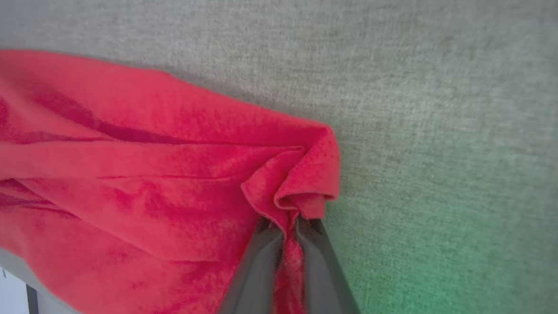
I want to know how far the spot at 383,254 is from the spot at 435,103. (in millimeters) I get 54 mm.
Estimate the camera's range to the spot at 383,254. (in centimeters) It's about 8.2 cm away.
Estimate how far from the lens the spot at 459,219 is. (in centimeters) That's 7.2 cm.
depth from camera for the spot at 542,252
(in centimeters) The spot at 542,252 sits about 6.5 cm away.
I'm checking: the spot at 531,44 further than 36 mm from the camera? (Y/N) Y
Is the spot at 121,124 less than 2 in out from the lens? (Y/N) N
